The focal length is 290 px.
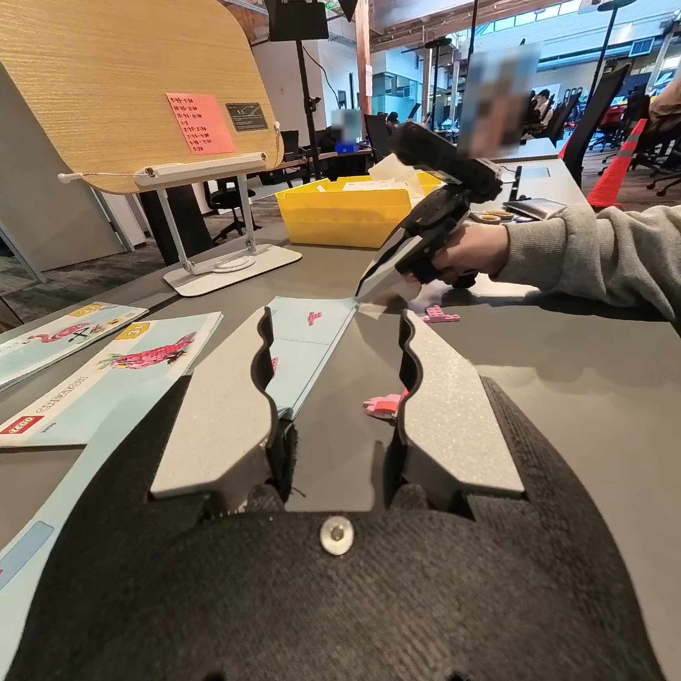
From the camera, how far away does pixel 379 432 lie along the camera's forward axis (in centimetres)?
20.7

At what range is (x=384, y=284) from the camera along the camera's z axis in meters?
0.33

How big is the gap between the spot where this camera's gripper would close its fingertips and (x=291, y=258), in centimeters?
42.1

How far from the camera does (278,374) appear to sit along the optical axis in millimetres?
269

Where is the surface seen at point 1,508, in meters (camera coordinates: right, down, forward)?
(-0.222, 0.110, 0.187)

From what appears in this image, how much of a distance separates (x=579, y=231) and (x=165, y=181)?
50.3 centimetres

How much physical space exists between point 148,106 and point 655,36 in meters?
7.58

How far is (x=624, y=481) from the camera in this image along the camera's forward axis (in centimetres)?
16.3

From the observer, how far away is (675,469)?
166mm

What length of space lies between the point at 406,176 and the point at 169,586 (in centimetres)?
69.9

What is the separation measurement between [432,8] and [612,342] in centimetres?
712.2

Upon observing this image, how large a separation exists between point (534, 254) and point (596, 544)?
318 mm

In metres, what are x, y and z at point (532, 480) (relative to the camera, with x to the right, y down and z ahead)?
(0.042, 0.031, 0.063)

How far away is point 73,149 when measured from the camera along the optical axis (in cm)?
33.3

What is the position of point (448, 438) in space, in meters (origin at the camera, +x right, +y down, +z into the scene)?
(0.027, 0.025, 0.072)

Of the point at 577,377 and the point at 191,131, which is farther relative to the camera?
the point at 191,131

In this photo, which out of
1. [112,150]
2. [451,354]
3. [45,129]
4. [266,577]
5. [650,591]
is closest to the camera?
[266,577]

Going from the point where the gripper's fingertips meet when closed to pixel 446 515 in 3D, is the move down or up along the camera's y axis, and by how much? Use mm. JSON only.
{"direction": "down", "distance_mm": 47}

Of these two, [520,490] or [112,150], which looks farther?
[112,150]

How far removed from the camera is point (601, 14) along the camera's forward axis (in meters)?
4.32

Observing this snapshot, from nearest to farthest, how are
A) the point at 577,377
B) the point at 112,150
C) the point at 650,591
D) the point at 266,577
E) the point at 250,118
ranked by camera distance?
the point at 266,577 → the point at 650,591 → the point at 577,377 → the point at 112,150 → the point at 250,118

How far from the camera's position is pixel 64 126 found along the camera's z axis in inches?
12.86

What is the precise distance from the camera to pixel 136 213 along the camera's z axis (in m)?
3.72

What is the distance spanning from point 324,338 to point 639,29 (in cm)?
759.8

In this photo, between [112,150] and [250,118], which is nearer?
[112,150]

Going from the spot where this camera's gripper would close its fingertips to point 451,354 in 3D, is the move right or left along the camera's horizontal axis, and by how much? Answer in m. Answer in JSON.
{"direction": "right", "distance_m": 0.039}

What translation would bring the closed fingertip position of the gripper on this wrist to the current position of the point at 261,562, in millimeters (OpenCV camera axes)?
(-13, 51, -105)
